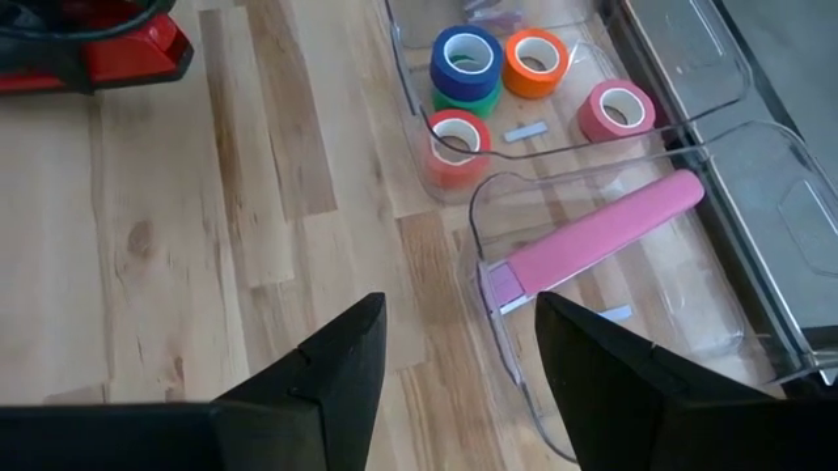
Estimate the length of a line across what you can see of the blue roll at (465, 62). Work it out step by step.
Actual size: about 5.9 cm
Endpoints: (432, 57), (501, 68)
Size in the image = sqrt((501 - 432)^2 + (68 - 57)^2) = 70 px
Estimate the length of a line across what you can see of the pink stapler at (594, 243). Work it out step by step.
Actual size: about 3.1 cm
Endpoints: (581, 218), (603, 258)
Size in the image = sqrt((603 - 581)^2 + (258 - 218)^2) = 46 px
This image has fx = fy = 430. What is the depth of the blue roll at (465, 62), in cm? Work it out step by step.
Depth = focal length * actual size / size in the image = 430 * 5.9 / 70 = 36.2 cm
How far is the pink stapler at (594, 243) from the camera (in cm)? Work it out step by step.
Depth = focal length * actual size / size in the image = 430 * 3.1 / 46 = 29.0 cm
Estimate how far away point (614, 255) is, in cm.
37.0
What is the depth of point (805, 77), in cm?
158.6
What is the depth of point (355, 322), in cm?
8.7
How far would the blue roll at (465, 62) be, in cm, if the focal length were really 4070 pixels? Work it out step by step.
Depth = focal length * actual size / size in the image = 4070 * 5.9 / 70 = 343.0 cm
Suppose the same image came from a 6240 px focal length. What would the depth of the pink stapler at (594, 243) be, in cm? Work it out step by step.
Depth = focal length * actual size / size in the image = 6240 * 3.1 / 46 = 420.5 cm
